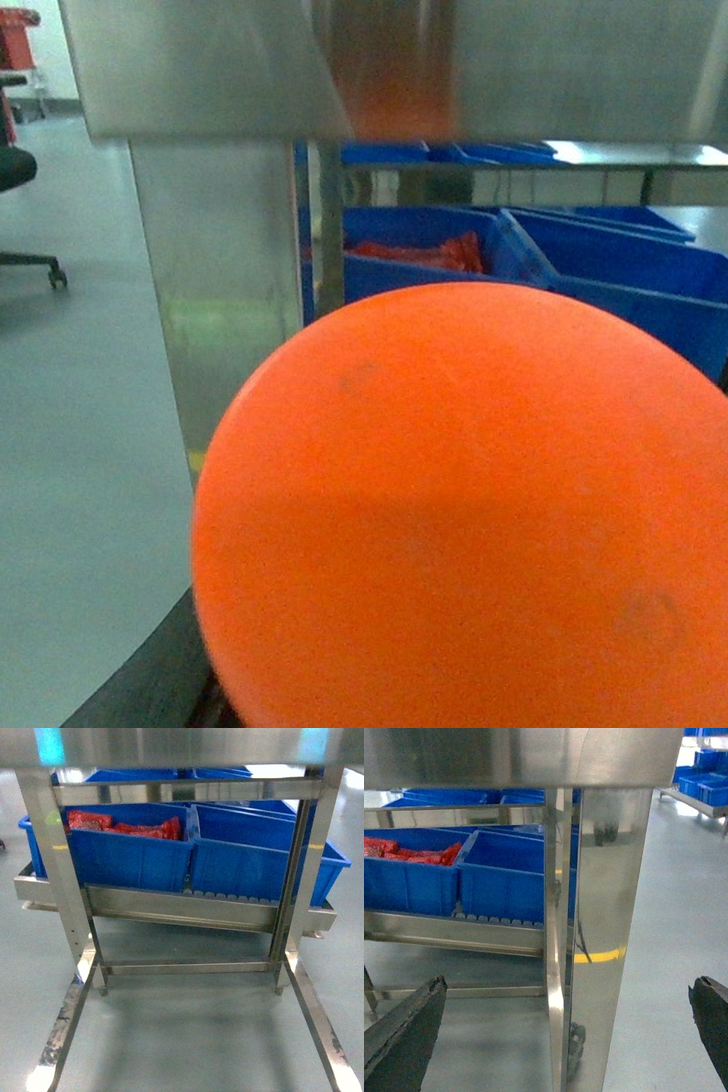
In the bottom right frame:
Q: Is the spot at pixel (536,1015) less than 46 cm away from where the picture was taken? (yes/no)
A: no
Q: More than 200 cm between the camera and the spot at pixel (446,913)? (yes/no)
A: no
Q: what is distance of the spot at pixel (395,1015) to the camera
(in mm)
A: Close to 80 mm.
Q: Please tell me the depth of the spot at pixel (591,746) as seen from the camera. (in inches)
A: Roughly 5 in from the viewpoint.
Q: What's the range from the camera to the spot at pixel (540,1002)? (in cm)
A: I'd say 102 cm.
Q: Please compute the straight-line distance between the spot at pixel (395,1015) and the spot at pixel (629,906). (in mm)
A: Roughly 148 mm.
